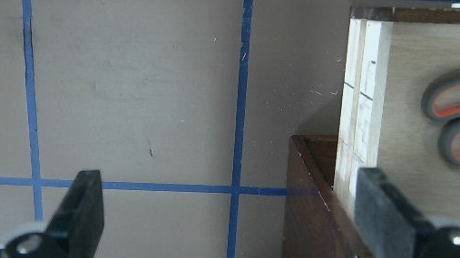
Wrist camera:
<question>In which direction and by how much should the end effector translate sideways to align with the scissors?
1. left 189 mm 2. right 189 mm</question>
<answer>2</answer>
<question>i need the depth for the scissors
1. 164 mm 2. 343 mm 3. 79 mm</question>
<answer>2</answer>
